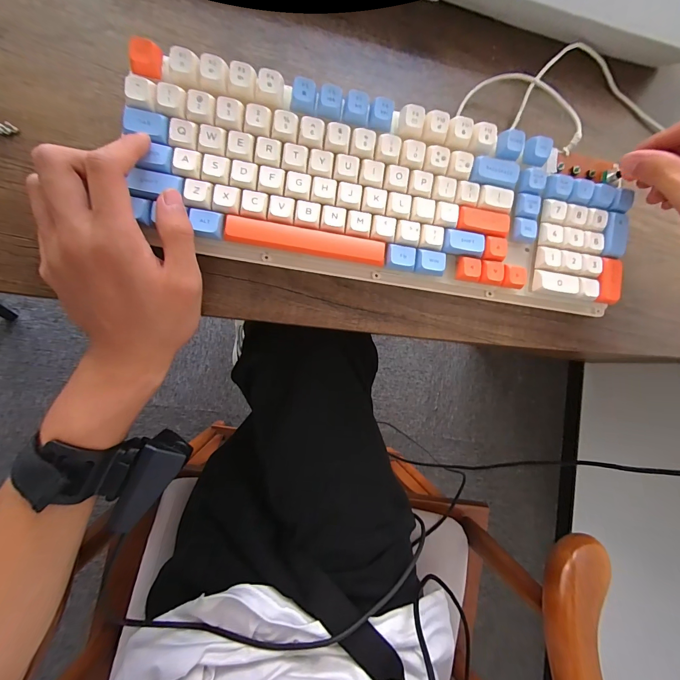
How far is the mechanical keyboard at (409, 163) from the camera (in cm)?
25.0
